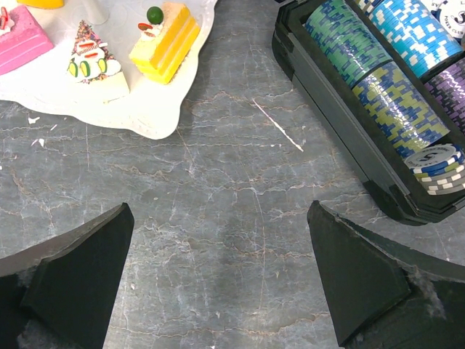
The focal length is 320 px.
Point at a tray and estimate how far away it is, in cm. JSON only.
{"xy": [35, 85], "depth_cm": 29.7}
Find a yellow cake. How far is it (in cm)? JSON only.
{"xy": [161, 49], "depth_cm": 26.9}
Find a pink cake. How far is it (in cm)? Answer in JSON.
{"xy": [1, 51], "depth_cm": 28.4}
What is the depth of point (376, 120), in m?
0.24
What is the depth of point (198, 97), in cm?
30.1
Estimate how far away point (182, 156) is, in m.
0.29
